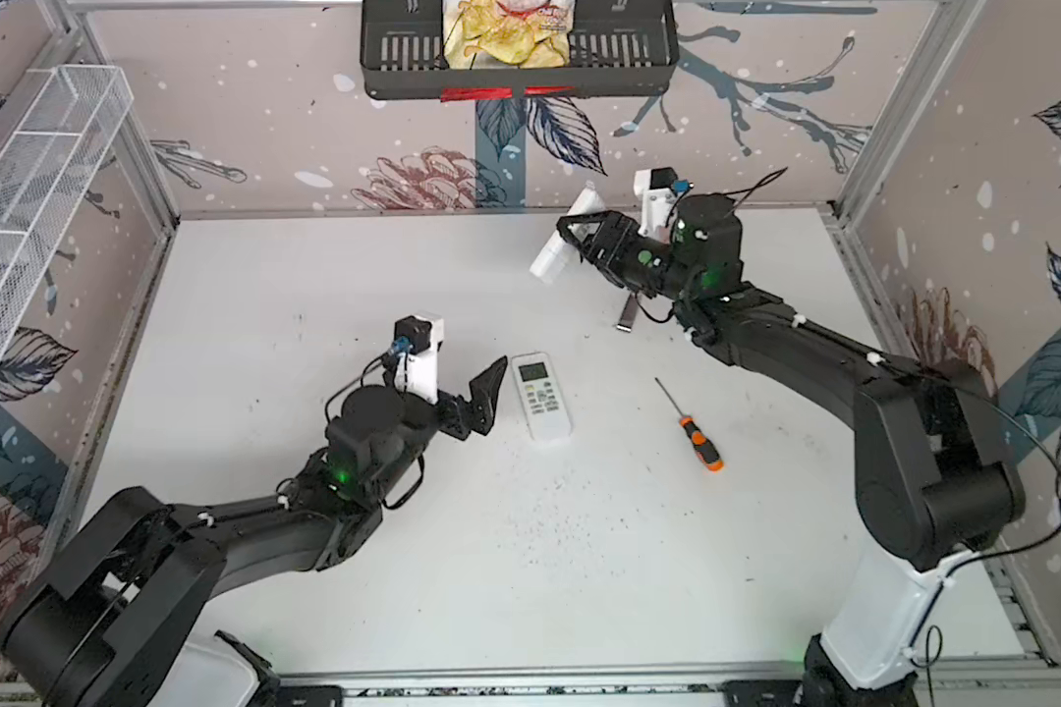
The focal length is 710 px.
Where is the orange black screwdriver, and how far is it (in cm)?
(705, 453), 92.3 cm
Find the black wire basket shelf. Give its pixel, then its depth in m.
(626, 44), 0.965 m
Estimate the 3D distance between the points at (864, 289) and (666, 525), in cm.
55.3
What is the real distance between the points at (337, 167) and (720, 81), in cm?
63.5
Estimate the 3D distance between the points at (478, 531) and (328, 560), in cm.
29.0
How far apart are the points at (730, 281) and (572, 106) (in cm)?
48.7
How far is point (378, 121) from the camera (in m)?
1.14
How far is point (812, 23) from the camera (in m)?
1.02
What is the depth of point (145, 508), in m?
0.48
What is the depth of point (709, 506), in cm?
90.9
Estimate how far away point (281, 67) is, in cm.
107.8
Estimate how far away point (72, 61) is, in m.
0.95
